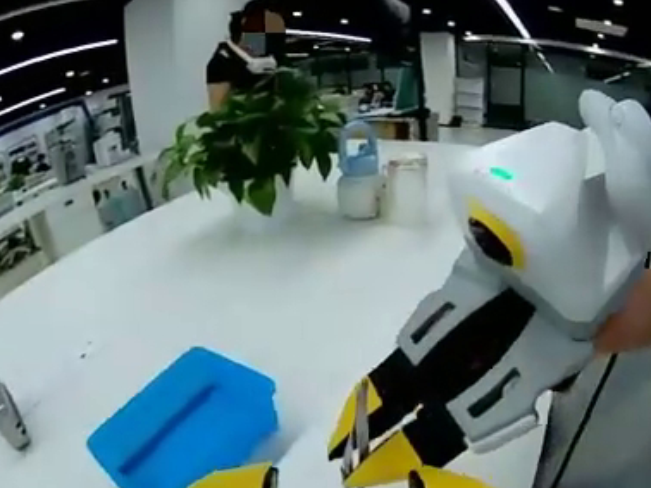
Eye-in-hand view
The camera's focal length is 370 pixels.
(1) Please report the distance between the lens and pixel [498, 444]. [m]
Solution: around 0.118 m
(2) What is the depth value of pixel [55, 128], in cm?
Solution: around 400.4 cm
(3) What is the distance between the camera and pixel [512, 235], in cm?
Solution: around 10.4 cm
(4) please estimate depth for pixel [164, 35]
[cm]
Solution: around 241.3 cm
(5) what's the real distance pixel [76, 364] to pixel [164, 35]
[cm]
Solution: around 291.3 cm
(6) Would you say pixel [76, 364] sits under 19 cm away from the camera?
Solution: no
